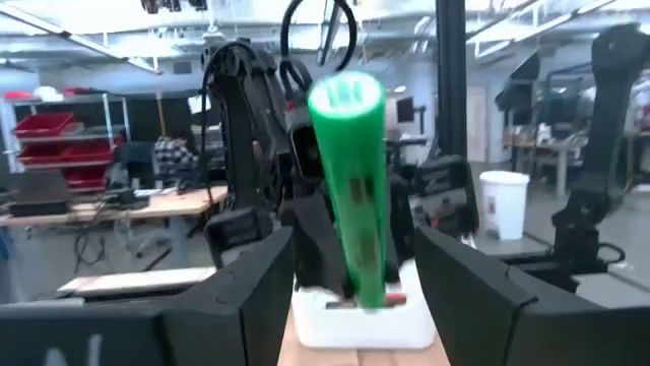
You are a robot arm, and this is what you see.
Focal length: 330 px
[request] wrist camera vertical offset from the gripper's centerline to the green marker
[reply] 4.8 centimetres up
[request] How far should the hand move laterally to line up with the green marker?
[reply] 0.6 centimetres left
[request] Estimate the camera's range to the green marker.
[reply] 7.4 centimetres
